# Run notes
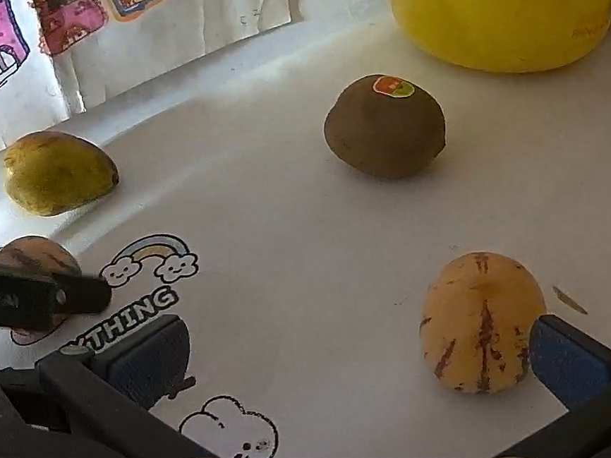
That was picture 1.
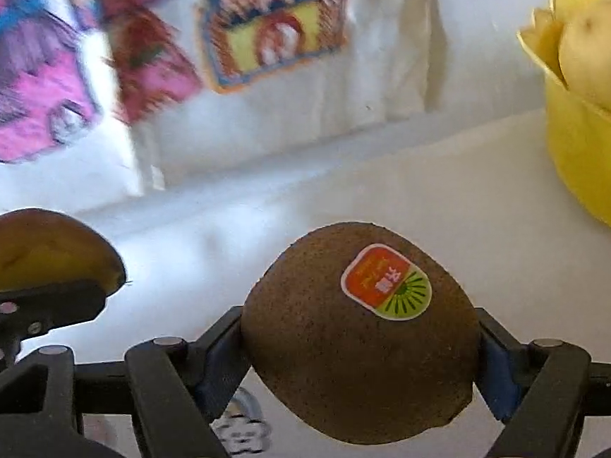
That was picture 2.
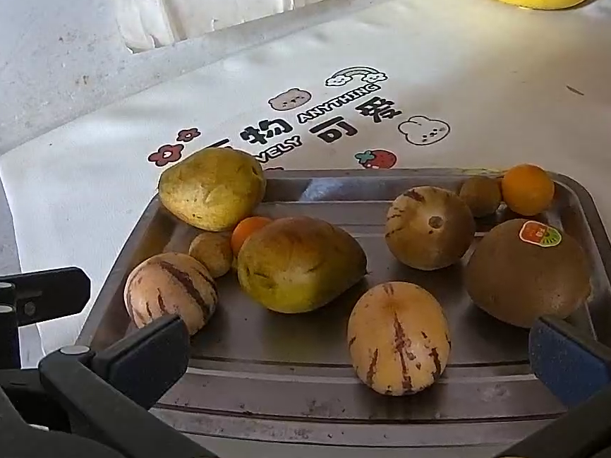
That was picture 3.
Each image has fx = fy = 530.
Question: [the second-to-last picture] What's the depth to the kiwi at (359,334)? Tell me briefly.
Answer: Somewhere near 10.7 centimetres.

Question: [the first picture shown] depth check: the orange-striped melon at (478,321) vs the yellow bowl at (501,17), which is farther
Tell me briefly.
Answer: The yellow bowl, by depth.

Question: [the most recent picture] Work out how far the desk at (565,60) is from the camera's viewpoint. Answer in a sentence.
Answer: The depth is 50.5 centimetres.

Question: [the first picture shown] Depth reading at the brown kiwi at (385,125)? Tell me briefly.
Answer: Looks like 26.8 centimetres.

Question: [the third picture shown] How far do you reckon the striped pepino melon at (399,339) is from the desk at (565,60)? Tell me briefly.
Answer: About 39.9 centimetres, straight-line.

